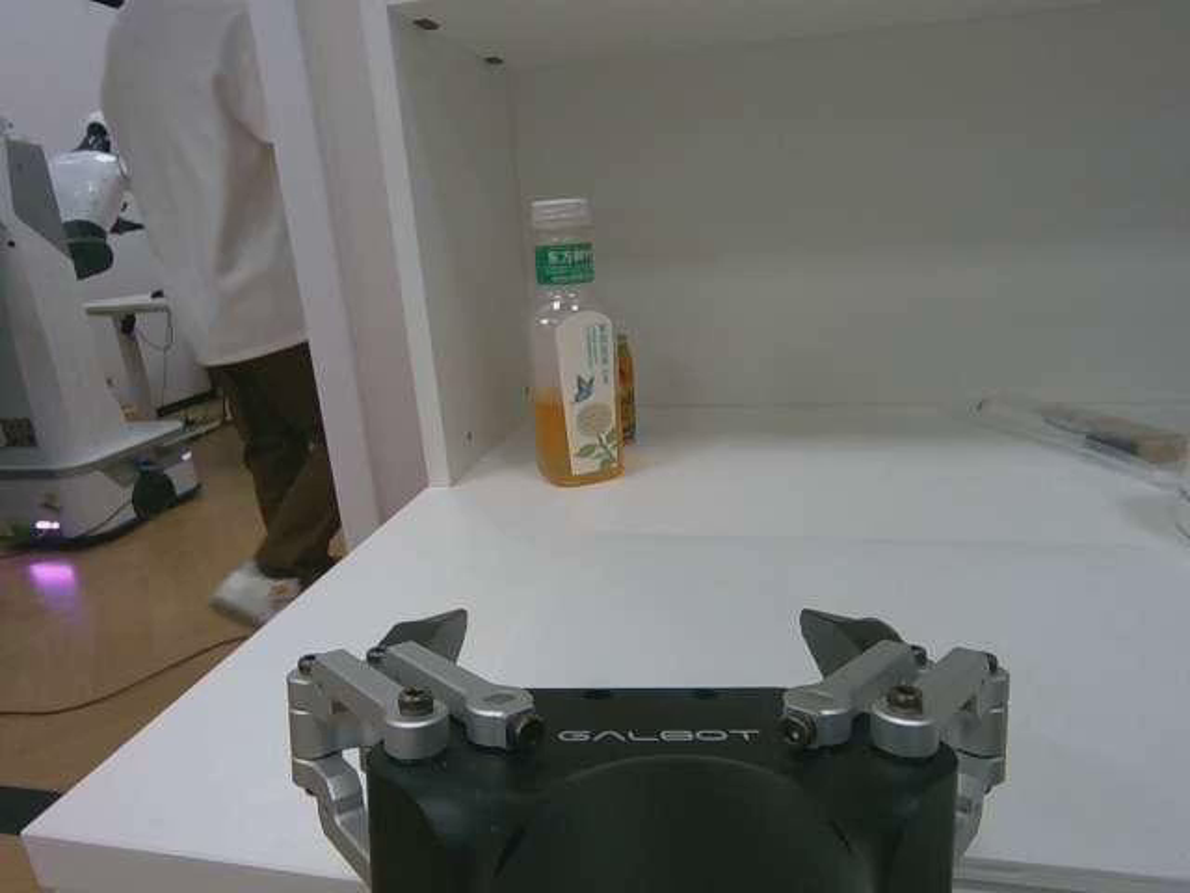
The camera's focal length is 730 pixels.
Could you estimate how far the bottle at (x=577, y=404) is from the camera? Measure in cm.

52.7 centimeters

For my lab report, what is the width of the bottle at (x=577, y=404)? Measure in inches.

2.3 inches

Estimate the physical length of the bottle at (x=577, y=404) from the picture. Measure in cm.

20.3 centimeters

